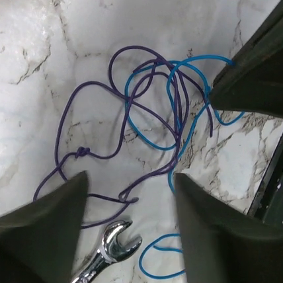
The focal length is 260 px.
Give the depth of the point at x=190, y=225 relative to the camera. -> The camera is 0.112 m from the point at x=190, y=225.
Which is nearer in depth, the point at x=65, y=96 or the point at x=232, y=177? -> Going with the point at x=65, y=96.
What's the z-distance of the point at x=26, y=44 from the camera? -> 0.145 m or so.
The point at x=65, y=96 is how far from the wrench at x=106, y=254? -> My estimate is 0.108 m.
The wrench at x=106, y=254 — depth? -> The depth is 0.176 m.
